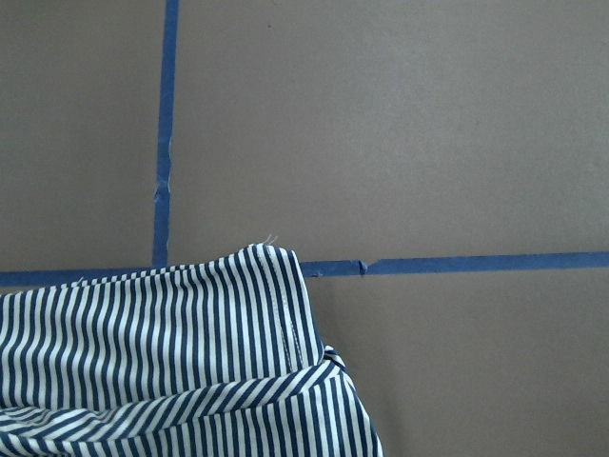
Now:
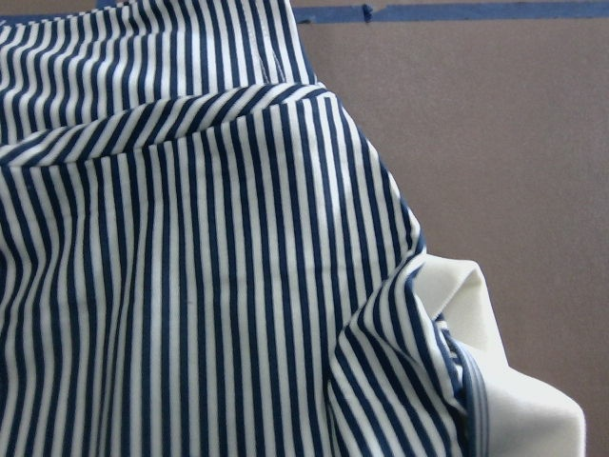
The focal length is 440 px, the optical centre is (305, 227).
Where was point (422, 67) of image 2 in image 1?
[404, 316]
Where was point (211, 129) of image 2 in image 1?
[249, 409]
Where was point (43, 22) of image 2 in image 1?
[113, 280]
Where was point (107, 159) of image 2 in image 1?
[174, 428]
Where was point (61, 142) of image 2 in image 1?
[143, 417]
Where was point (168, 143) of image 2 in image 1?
[217, 415]
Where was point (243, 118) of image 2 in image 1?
[271, 405]
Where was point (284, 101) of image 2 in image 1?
[301, 390]
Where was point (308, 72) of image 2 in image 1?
[317, 340]
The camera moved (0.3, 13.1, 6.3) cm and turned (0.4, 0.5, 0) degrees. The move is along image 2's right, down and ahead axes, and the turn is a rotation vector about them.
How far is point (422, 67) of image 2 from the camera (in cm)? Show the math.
Match in image 1: (404, 316)
Lens distortion: small
With the camera's turn undone = (404, 316) rotated by (-0.4, -0.5, 0) degrees = (400, 319)
Disparity in y = 319 − 67 = 252 px
Pixels from centre = 319 − 227 = 92 px
Depth = (focal length × move down − pixels from centre × move ahead) ÷ disparity = (440 × 13.1 − 92 × 6.3) ÷ 252 = (5764 − 579.6) ÷ 252 = 5184.4 ÷ 252 = 20.6 cm
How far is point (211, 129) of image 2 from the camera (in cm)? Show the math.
Match in image 1: (249, 409)
Lens distortion: small
With the camera's turn undone = (249, 409) rotated by (-0.4, -0.5, 0) degrees = (245, 413)
Disparity in y = 413 − 129 = 284 px
Pixels from centre = 413 − 227 = 186 px
Depth = (focal length × move down − pixels from centre × move ahead) ÷ disparity = (440 × 13.1 − 186 × 6.3) ÷ 284 = (5764 − 1171.8) ÷ 284 = 4592.2 ÷ 284 = 16.2 cm
